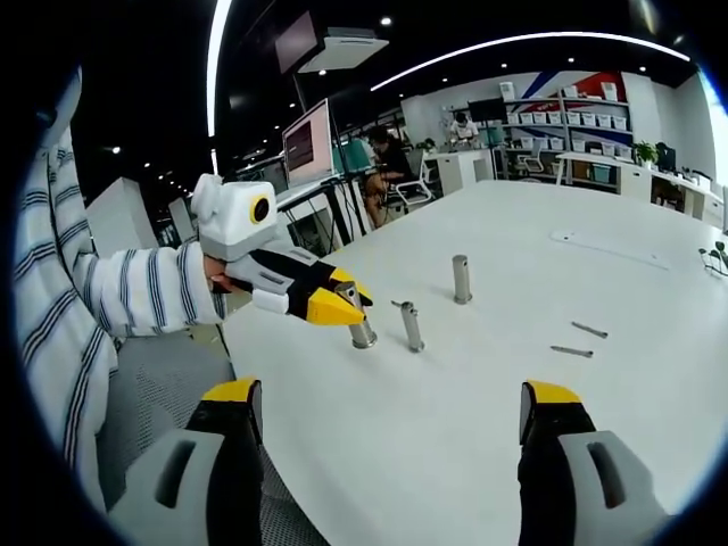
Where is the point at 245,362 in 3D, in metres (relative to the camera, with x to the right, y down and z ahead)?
(-0.204, 0.126, 0.312)

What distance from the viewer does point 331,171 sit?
623mm

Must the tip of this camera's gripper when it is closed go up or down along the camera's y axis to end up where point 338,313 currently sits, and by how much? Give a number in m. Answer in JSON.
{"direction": "up", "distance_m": 0.034}

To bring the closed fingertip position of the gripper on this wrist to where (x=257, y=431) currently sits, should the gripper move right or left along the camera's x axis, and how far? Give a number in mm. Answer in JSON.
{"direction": "left", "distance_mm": 53}

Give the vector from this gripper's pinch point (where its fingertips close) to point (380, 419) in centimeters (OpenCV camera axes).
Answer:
(-0.3, 6.8, 7.3)

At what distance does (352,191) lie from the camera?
1895 millimetres

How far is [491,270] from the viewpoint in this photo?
364mm

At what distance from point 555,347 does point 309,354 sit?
0.300 metres

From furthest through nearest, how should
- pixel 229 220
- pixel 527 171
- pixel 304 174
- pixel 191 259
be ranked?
1. pixel 527 171
2. pixel 304 174
3. pixel 191 259
4. pixel 229 220

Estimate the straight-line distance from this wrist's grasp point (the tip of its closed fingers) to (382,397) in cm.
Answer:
11.0

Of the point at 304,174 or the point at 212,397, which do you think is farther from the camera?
the point at 304,174

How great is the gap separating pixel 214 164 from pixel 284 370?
5.615m

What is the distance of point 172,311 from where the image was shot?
18.8 centimetres

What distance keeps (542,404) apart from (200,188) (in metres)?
0.268

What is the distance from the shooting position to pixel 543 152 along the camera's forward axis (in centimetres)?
339.4

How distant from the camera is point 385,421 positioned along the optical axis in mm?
196

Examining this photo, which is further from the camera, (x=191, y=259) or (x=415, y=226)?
(x=415, y=226)

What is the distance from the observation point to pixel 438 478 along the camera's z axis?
13.5 cm

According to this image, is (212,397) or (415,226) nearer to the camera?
(212,397)

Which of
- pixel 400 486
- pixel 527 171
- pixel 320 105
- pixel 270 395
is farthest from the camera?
pixel 527 171

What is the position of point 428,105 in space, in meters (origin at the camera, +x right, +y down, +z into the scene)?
(1.165, -4.162, 4.603)

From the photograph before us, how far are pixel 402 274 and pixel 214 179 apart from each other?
0.329 metres

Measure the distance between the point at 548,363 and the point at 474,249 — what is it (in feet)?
0.935

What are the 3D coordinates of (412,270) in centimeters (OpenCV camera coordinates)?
(5.9, -1.7, 43.0)

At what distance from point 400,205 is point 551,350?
96.05 inches

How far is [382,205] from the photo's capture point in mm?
2418

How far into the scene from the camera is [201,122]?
276.0cm
